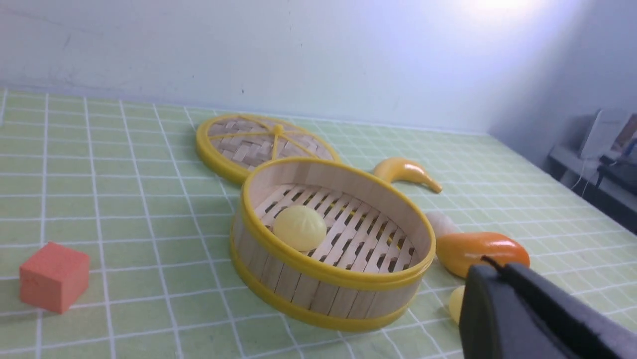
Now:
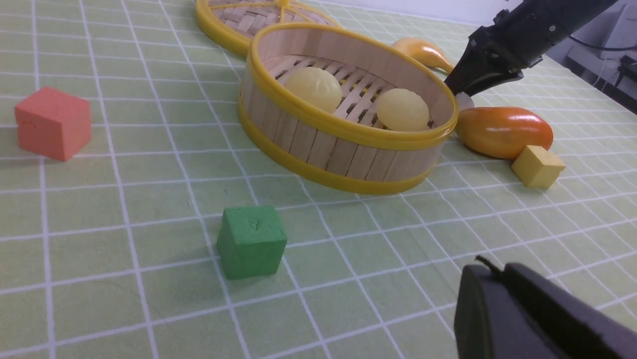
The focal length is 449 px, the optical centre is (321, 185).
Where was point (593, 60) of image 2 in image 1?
[574, 159]
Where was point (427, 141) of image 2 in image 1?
[405, 279]
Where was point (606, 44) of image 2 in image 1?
[584, 146]
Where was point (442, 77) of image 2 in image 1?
[424, 197]
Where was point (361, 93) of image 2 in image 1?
[347, 221]
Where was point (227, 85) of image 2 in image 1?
[220, 216]
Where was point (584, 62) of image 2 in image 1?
[566, 161]
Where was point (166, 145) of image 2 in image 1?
[158, 289]
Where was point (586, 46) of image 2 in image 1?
[566, 146]
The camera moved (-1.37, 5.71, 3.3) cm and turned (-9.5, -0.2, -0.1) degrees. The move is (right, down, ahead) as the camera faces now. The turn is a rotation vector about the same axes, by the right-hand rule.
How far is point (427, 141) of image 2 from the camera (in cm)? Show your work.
Same point in image 1: (405, 279)
Lens distortion: small
Without the rotation = (405, 279) rotated by (9.5, 0.2, 0.1) degrees = (405, 203)
Shift in y = 203 - 141 = 62 px
Pixels from centre = 203 - 185 = 18 px
Depth = (focal length * move down - pixels from centre * move ahead) / shift = (449 * 5.71 - 18 * 3.3) / 62 = (2563.79 - 59.4) / 62 = 2504.39 / 62 = 40.4 cm
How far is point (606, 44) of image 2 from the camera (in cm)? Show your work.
Same point in image 1: (584, 146)
Lens distortion: small
Without the rotation = (584, 146) rotated by (9.5, 0.2, 0.1) degrees = (594, 69)
Shift in y = 69 - 44 = 25 px
Pixels from centre = 69 - 185 = -116 px
Depth = (focal length * move down - pixels from centre * move ahead) / shift = (449 * 5.71 - (-116) * 3.3) / 25 = (2563.79 - (-382.8)) / 25 = 2946.59 / 25 = 117.9 cm
